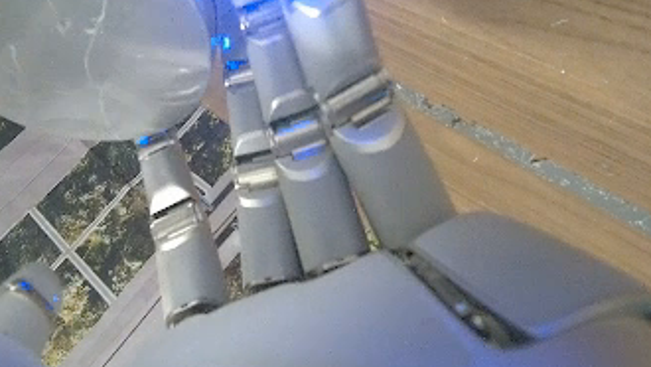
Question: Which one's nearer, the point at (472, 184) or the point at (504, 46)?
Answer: point at (504, 46)

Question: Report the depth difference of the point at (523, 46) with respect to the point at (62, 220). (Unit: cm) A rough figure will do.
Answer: -35

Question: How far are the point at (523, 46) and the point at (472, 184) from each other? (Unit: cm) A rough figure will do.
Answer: 14

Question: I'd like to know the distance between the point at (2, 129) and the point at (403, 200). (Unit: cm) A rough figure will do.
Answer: 88

